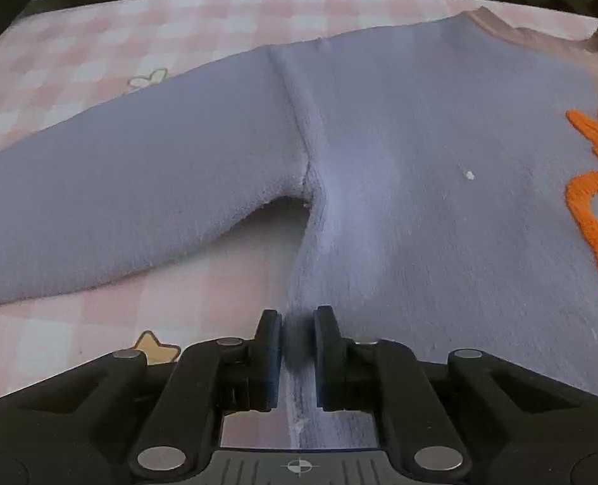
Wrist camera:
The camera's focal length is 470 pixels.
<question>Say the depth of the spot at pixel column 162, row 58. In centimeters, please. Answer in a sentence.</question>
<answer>The photo places the spot at pixel column 162, row 58 at a depth of 30.6 centimeters.</answer>
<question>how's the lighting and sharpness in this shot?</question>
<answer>a bit dim and slightly soft</answer>
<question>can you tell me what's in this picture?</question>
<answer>a black two-fingered gripper is over the side of a grayish-blue long-sleeved top with orange detailing, spread out on a pink and white checkered cloth.</answer>
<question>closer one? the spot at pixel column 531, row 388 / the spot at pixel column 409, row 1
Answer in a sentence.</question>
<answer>The spot at pixel column 531, row 388 and the spot at pixel column 409, row 1 differ in depth, and the closer of them is the spot at pixel column 531, row 388.</answer>
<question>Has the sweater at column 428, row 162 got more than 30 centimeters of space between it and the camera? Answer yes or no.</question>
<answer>No.</answer>
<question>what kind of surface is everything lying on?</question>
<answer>a pink and white checkered cloth</answer>
